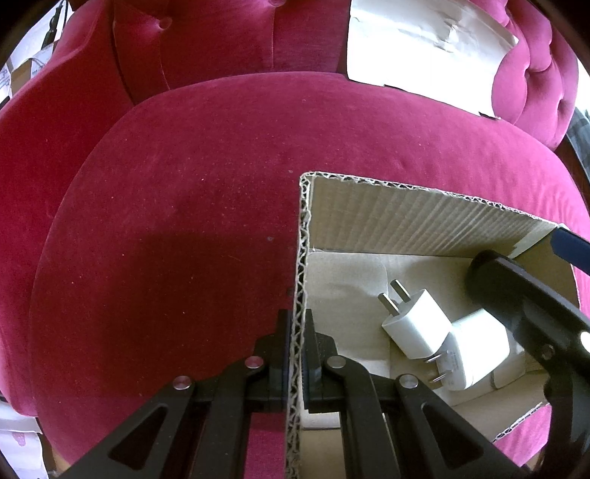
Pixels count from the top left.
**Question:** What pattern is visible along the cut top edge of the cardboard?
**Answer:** A zigzag of corrugated fluting

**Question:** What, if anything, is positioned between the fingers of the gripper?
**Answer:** A side wall of the open cardboard box is between the gripper's fingers.

**Question:** Between the cardboard box wall at column 300, row 297 and point column 352, row 251, which is further from where the shot was taken?
**Answer:** Point column 352, row 251

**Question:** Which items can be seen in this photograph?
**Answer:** A red upholstered seat, an open cardboard box, two white plug adapters, a white sheet and black gripper parts are visible.

**Question:** Is it point column 132, row 349 or point column 415, row 399 that's farther from the camera?
**Answer:** Point column 132, row 349

**Question:** Looking at this photo, what's the depth of point column 333, row 311?
**Answer:** 132 mm

